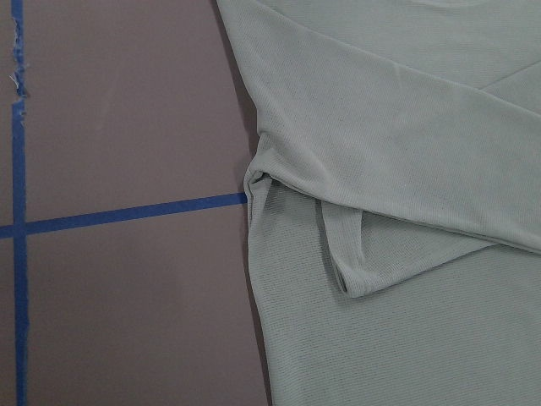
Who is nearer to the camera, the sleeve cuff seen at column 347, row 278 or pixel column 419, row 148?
the sleeve cuff seen at column 347, row 278
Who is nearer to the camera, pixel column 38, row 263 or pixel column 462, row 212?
pixel column 38, row 263
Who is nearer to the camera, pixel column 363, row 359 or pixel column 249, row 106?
pixel column 363, row 359
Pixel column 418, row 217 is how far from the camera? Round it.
roughly 14 inches
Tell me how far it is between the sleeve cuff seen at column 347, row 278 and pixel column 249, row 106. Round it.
roughly 7 inches
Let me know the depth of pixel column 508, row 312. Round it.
roughly 13 inches
